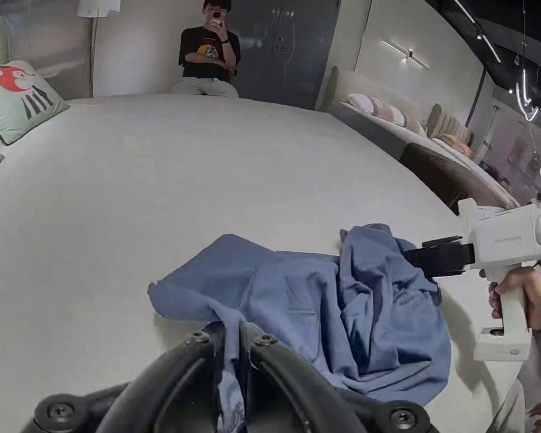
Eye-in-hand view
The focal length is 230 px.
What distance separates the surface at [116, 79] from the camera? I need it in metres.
1.776 m.
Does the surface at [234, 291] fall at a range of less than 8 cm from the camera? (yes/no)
No.
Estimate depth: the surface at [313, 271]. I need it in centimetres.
21.9 cm.
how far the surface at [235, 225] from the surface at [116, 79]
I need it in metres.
2.620 m.
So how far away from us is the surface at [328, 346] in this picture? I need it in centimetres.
17.3 cm.
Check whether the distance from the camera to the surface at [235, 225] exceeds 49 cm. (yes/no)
No.
